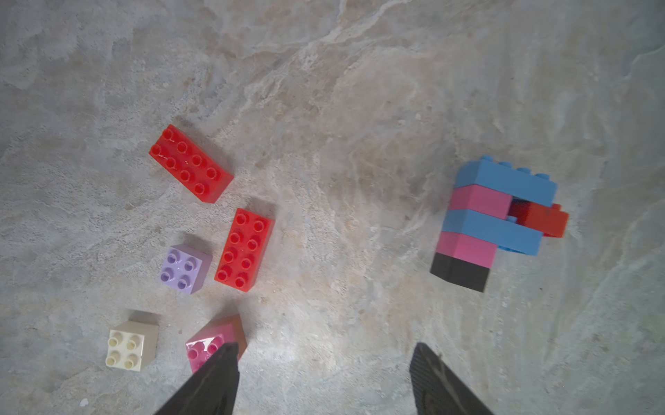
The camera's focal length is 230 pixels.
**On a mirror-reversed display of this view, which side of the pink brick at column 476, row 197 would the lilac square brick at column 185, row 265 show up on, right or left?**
Right.

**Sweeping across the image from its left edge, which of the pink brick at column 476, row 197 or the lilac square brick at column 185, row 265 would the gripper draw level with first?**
The lilac square brick.

